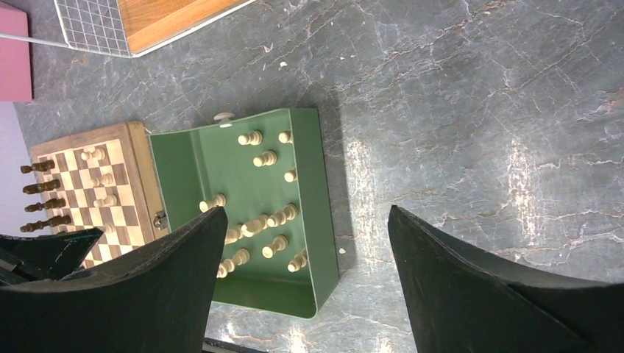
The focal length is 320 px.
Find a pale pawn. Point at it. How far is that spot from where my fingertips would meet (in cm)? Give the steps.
Where the fingertips would meet: pixel (306, 214), depth ≈ 14.9 cm
Pale pawn: pixel (267, 158), depth ≈ 34.3 cm
Ahead = object depth - fingertip depth = 34.3 - 14.9 = 19.4 cm
Right of the fingertips ≈ -4.4 cm
Down from the fingertips ≈ -3.8 cm
Total distance = √(ahead² + right² + down²) = √(19.4² + (-4.4)² + (-3.8)²) = 20.3 cm
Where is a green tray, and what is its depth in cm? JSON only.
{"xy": [207, 168], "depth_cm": 40.0}
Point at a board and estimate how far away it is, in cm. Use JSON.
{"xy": [120, 140], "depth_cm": 43.2}
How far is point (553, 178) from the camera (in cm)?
24.0
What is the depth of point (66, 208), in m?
0.537
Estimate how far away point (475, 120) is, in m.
0.256
